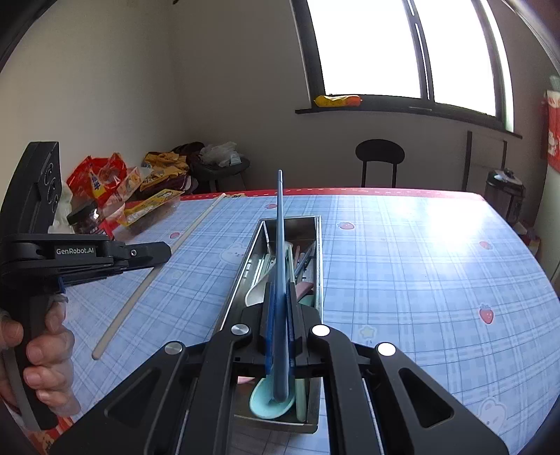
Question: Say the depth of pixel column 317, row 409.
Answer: 10.5 centimetres.

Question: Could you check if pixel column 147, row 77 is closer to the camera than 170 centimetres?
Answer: Yes.

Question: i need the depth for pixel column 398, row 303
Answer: 21.0 centimetres.

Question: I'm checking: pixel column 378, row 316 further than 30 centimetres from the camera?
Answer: No.

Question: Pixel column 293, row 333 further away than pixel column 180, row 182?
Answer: No.

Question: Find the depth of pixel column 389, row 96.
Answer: 93.9 centimetres.

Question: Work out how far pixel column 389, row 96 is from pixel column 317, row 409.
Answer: 137.5 centimetres.

